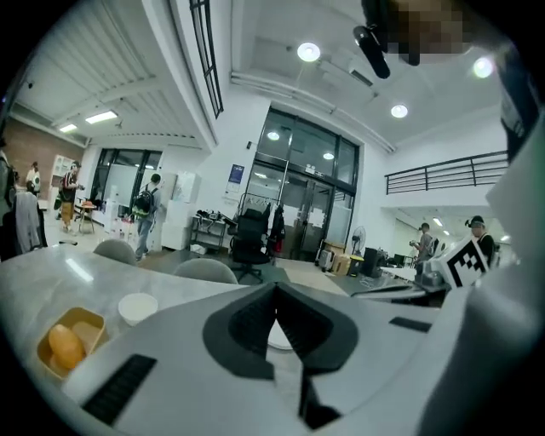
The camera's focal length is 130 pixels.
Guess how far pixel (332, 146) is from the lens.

3.8 m

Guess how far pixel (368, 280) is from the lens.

2.6 m

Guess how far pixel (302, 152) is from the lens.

3.6 m

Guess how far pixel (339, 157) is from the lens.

3.9 m

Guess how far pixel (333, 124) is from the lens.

3.4 m

